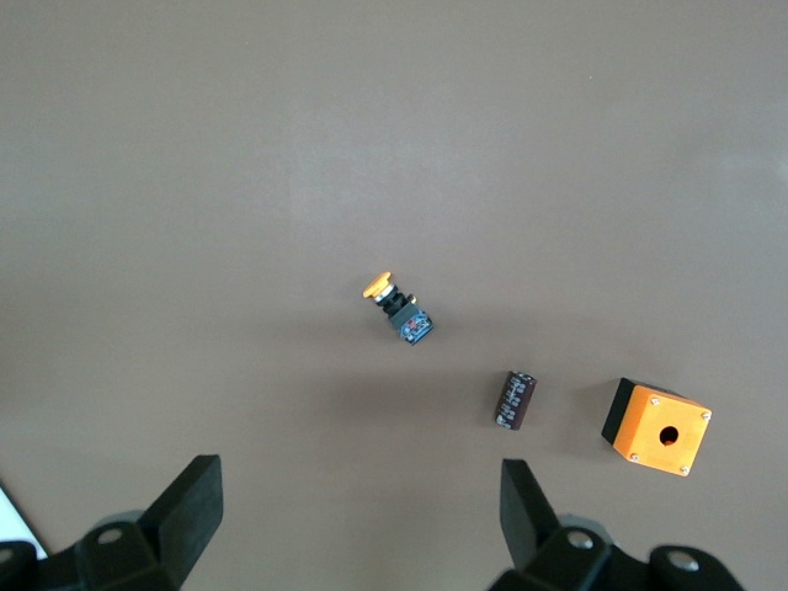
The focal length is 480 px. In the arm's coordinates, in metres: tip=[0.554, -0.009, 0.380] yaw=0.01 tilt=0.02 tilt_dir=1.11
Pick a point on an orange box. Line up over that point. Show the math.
Orange box: at (655, 427)
Going straight down, the gripper lands at: (380, 318)
Gap right in the image ≈ 0.289 m
Gap up in the image ≈ -0.114 m
Image right, in the arm's axes = (cos(yaw), sin(yaw)) = (cos(0.01), sin(0.01)) = (1.000, 0.010)
Image up, in the arm's axes = (-sin(yaw), cos(yaw)) = (-0.010, 1.000)
Move = gap right × image right + gap up × image up = 0.289 × (1.000, 0.010) + (-0.114) × (-0.010, 1.000) = (0.290, -0.111) m
Goal = tip + move = (0.554, -0.009) + (0.290, -0.111) = (0.844, -0.120) m
Distance to move = √(0.290² + (-0.111)²) = 0.311 m
Already lined up (within 0.02 m)? 0.311 ≥ 0.02, so no
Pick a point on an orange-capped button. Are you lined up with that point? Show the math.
Orange-capped button: at (397, 309)
Going straight down, the gripper lands at: (380, 318)
Gap right in the image ≈ 0.018 m
Gap up in the image ≈ 0.013 m
Image right, in the arm's axes = (cos(yaw), sin(yaw)) = (cos(0.01), sin(0.01)) = (1.000, 0.010)
Image up, in the arm's axes = (-sin(yaw), cos(yaw)) = (-0.010, 1.000)
Move = gap right × image right + gap up × image up = 0.018 × (1.000, 0.010) + 0.013 × (-0.010, 1.000) = (0.018, 0.013) m
Goal = tip + move = (0.554, -0.009) + (0.018, 0.013) = (0.572, 0.004) m
Distance to move = √(0.018² + 0.013²) = 0.022 m
Lined up (within 0.02 m)? 0.022 ≥ 0.02, so no
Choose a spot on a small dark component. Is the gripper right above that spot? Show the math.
Small dark component: at (515, 402)
Going straight down, the gripper lands at: (380, 318)
Gap right in the image ≈ 0.148 m
Gap up in the image ≈ -0.093 m
Image right, in the arm's axes = (cos(yaw), sin(yaw)) = (cos(0.01), sin(0.01)) = (1.000, 0.010)
Image up, in the arm's axes = (-sin(yaw), cos(yaw)) = (-0.010, 1.000)
Move = gap right × image right + gap up × image up = 0.148 × (1.000, 0.010) + (-0.093) × (-0.010, 1.000) = (0.149, -0.092) m
Goal = tip + move = (0.554, -0.009) + (0.149, -0.092) = (0.703, -0.101) m
Distance to move = √(0.149² + (-0.092)²) = 0.175 m
Lined up (within 0.02 m)? 0.175 ≥ 0.02, so no
